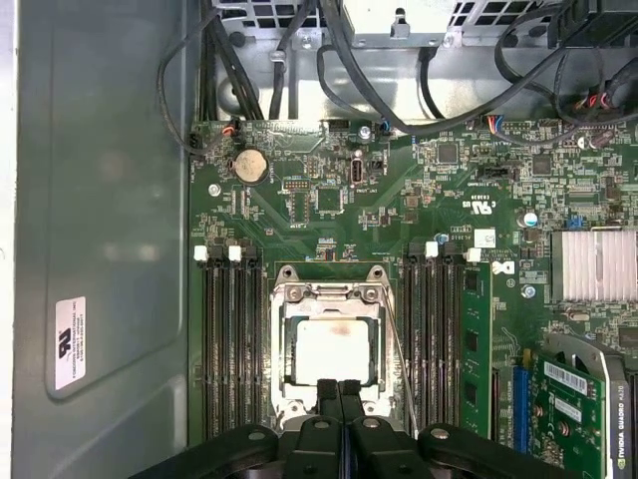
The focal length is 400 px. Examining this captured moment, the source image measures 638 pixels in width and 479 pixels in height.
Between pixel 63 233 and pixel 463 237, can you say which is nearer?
pixel 63 233

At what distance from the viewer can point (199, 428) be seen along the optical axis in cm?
24.5

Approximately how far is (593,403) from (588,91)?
199mm

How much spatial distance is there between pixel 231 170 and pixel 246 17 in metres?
0.10

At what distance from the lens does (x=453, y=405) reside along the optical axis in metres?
0.24

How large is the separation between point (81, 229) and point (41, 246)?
0.02 m

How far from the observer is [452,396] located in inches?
9.44

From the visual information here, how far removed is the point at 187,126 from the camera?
249mm

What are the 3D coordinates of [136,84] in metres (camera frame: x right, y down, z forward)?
(-0.086, -0.076, 0.187)

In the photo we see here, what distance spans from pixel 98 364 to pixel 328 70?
0.715 ft

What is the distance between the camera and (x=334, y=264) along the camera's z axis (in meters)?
0.25

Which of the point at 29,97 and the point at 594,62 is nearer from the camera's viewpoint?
the point at 29,97

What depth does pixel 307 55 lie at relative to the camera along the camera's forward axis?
264 millimetres

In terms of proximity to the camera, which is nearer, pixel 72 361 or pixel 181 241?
pixel 72 361

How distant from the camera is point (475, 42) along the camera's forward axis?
0.862 feet

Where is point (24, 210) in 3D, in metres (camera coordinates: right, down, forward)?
(-0.088, -0.010, 0.118)

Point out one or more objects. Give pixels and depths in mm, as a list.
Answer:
- cpu cover (329,294): 240 mm

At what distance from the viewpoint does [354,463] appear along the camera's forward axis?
0.367 feet
